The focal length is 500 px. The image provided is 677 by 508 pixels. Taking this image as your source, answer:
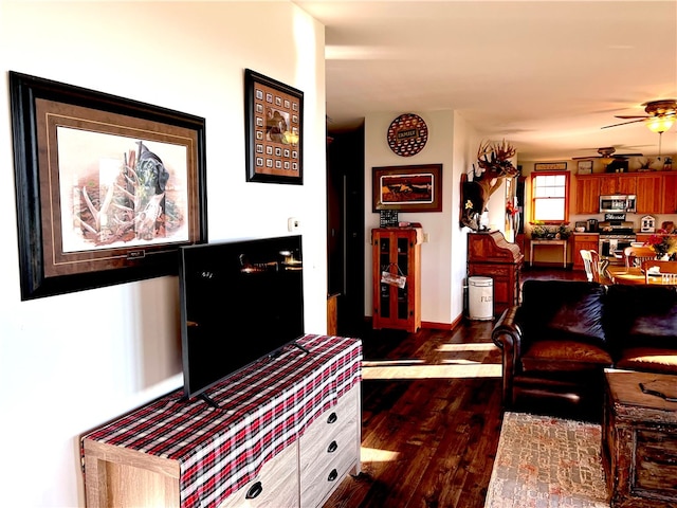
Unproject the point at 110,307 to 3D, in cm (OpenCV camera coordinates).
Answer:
(-78, 18, 172)

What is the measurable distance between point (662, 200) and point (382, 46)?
9.63 meters

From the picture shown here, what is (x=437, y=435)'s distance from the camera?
3312 mm

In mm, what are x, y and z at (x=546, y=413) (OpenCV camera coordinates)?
(1461, 1119, 3543)

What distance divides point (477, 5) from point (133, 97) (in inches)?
77.8

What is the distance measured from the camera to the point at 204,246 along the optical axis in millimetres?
1858

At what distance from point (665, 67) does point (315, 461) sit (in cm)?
404

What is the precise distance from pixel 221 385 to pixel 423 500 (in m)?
1.28

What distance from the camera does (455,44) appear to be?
3.46m

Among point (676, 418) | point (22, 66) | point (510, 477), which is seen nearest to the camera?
point (22, 66)

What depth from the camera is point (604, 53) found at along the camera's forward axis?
12.0 ft

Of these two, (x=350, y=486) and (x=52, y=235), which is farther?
(x=350, y=486)

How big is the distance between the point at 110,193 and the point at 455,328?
16.7ft

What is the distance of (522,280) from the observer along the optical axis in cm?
977

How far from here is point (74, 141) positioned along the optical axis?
1562mm

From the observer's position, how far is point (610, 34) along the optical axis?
3266mm

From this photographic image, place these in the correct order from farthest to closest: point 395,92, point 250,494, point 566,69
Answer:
point 395,92
point 566,69
point 250,494

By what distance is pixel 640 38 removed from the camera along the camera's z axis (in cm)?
335

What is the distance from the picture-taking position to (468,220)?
21.0 ft

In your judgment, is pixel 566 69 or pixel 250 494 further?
pixel 566 69

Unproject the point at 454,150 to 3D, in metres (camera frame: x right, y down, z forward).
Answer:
(1.35, -1.20, 5.86)

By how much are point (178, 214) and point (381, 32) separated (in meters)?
1.96
